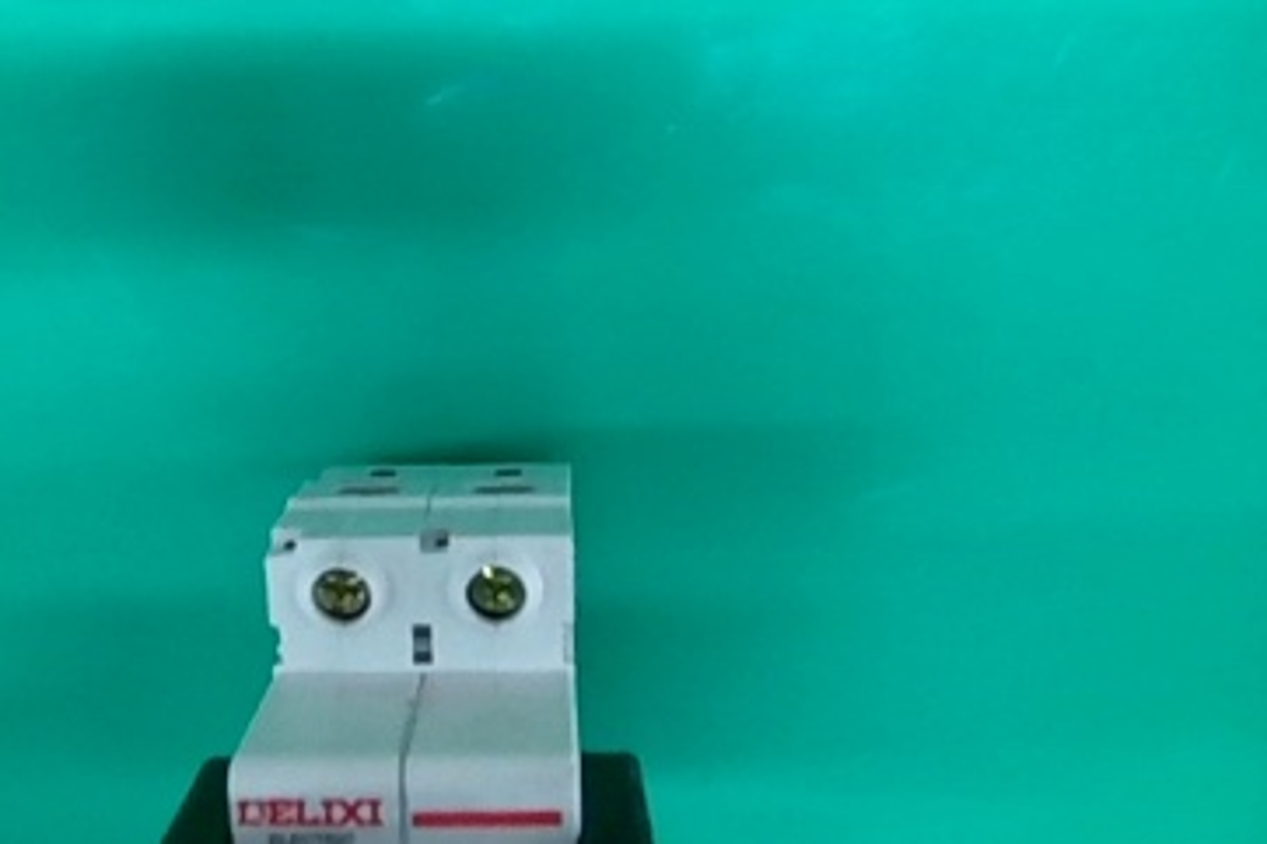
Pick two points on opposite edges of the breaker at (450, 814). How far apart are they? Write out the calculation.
Actual span ≈ 3.6 cm
Edges: (233, 819), (579, 812)
Apparent span = √((579 − 233)² + (819 − 812)²) = 346 px
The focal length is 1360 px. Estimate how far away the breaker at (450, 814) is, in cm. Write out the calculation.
Depth = focal length × actual span / apparent span = 1360 × 3.6 / 346 = 14.2 cm
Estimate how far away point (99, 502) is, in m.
0.204
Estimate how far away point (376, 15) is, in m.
0.187
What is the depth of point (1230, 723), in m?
0.210
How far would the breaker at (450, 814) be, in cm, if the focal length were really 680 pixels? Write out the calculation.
Depth = focal length × actual span / apparent span = 680 × 3.6 / 346 = 7.1 cm
